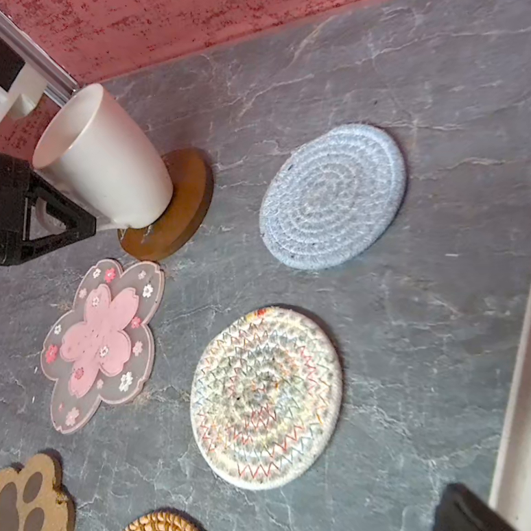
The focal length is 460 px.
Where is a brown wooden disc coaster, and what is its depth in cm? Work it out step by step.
Position in the image: (186, 194)
Endpoints: (141, 259), (204, 152)
Size in the image = √((204 − 141)² + (259 − 152)²) = 124 px
Physical size ≈ 10.8 cm
Depth = focal length × physical size ÷ size in the image = 460 × 10.8 ÷ 124 = 40.1 cm
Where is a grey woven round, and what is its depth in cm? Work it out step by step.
Position in the image: (334, 194)
Endpoints: (275, 258), (391, 136)
Size in the image = √((391 − 275)² + (258 − 136)²) = 168 px
Physical size ≈ 10.9 cm
Depth = focal length × physical size ÷ size in the image = 460 × 10.9 ÷ 168 = 29.8 cm
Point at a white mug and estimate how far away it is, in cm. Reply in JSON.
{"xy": [104, 160], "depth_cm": 35.2}
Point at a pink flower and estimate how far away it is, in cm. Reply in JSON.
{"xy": [104, 341], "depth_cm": 40.9}
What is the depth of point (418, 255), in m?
0.271
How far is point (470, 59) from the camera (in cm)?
30.6
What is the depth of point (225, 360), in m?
0.315
